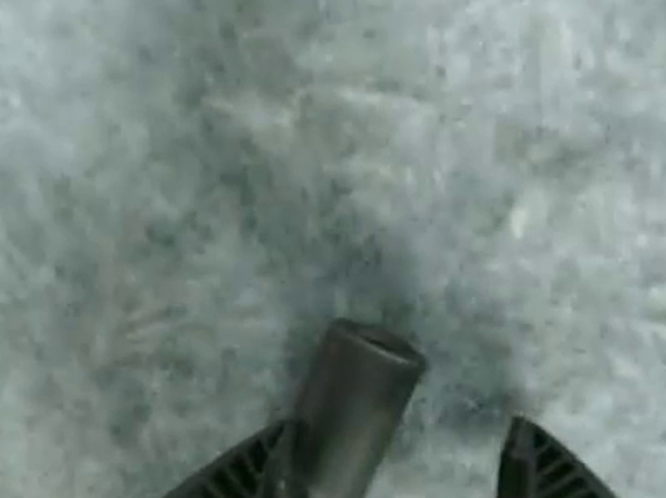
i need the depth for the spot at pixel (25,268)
Around 14.8 cm.
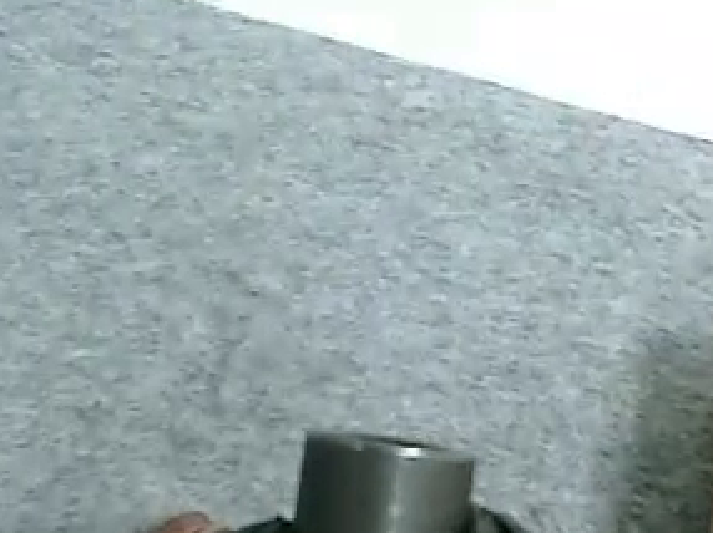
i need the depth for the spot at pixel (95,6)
Around 44.2 cm.
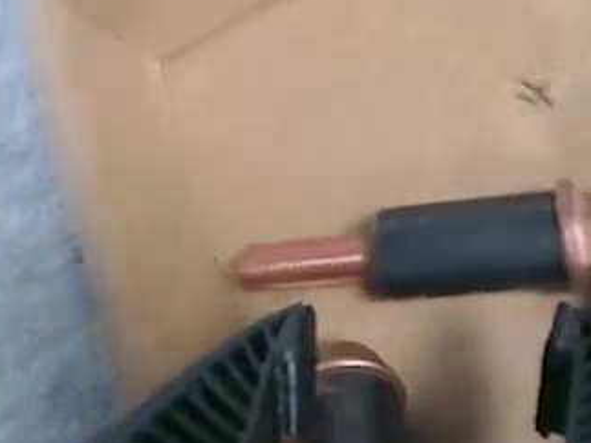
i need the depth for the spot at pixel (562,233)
Around 14.9 cm.
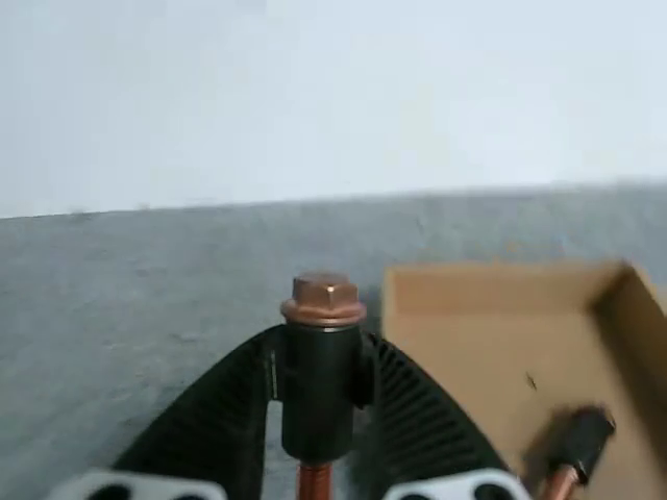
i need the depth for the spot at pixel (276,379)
Around 11.5 cm.
